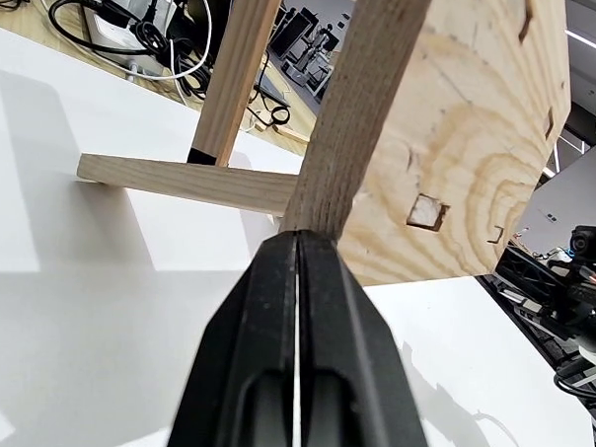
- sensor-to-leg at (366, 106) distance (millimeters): 90
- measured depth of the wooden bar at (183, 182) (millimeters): 154
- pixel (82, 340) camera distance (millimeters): 155
